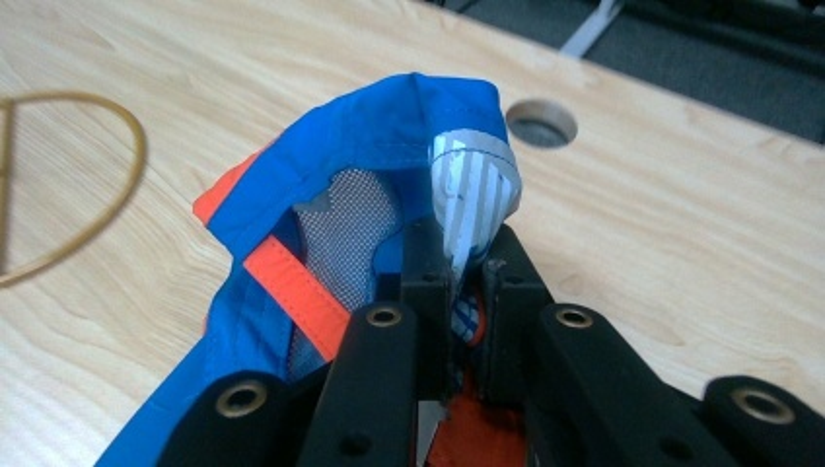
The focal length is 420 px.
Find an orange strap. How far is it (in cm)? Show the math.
Location: (302, 296)
Opposite edges: (285, 310), (317, 282)
Apparent size = √((317 − 285)² + (310 − 282)²) = 43 px
Physical size ≈ 1.1 cm
Distance from the camera = focal length × physical size / apparent size = 420 × 1.1 / 43 = 10.7 cm
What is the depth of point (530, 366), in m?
0.077
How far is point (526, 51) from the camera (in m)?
0.335
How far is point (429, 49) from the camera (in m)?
0.336
